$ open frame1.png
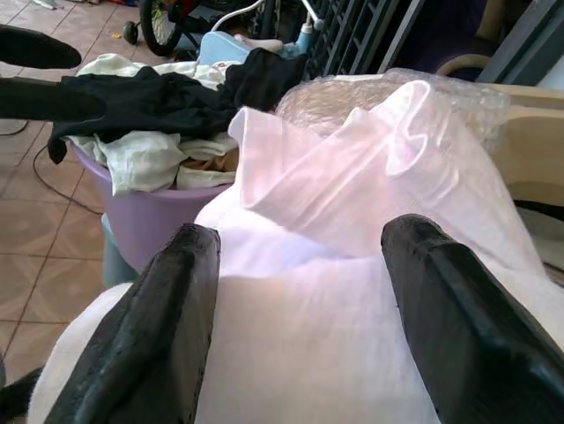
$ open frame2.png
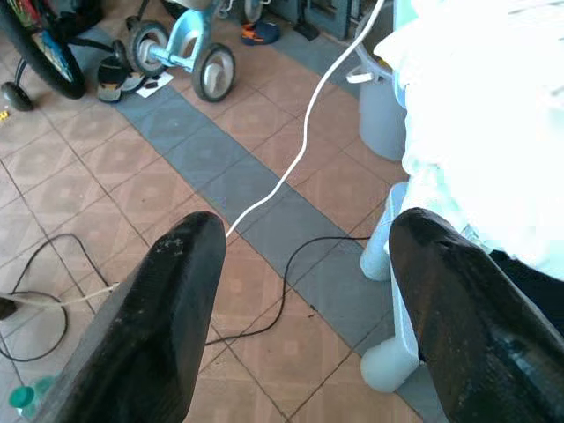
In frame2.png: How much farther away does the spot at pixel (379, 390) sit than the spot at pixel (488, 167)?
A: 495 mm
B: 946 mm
A
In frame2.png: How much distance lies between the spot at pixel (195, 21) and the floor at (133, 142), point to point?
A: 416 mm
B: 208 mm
A
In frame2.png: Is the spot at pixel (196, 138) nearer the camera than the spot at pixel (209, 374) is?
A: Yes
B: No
B
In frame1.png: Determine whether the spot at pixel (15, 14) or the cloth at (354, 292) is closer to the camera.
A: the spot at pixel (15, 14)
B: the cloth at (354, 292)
B
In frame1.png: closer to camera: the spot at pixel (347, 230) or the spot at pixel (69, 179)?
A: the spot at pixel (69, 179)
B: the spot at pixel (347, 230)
B
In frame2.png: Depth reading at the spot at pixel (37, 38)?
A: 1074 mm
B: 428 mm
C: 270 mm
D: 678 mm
A
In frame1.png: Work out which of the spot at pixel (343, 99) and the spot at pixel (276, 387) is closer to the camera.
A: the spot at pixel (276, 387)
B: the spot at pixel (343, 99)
A
